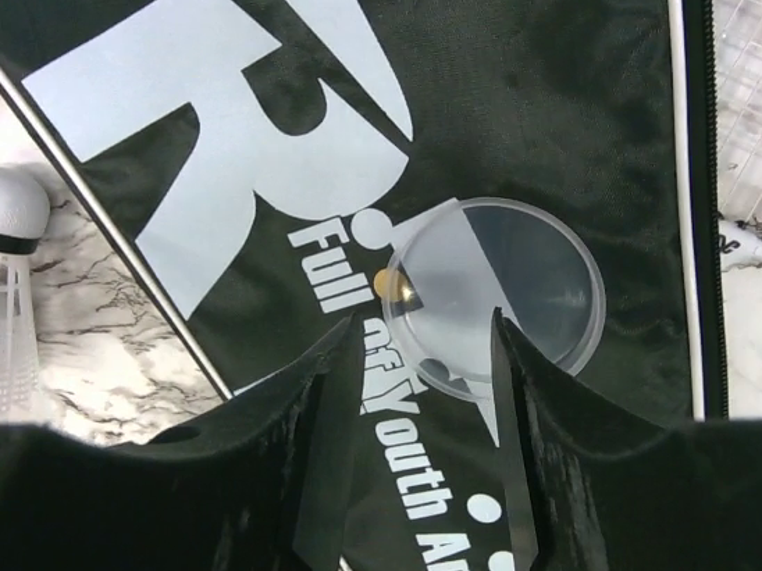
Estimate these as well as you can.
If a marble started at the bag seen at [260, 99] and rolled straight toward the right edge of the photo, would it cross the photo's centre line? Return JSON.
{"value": "yes"}
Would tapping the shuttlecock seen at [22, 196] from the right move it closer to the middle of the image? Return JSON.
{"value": "no"}
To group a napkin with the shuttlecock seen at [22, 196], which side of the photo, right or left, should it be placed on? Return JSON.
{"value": "left"}
